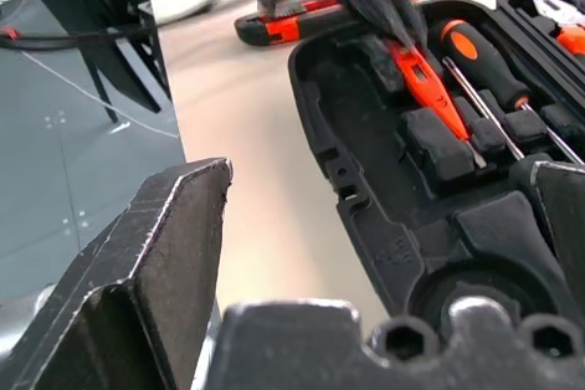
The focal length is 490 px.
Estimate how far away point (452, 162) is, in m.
0.247
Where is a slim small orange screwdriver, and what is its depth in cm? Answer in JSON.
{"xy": [421, 85], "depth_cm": 28.8}
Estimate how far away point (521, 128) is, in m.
0.254
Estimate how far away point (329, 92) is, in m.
0.313
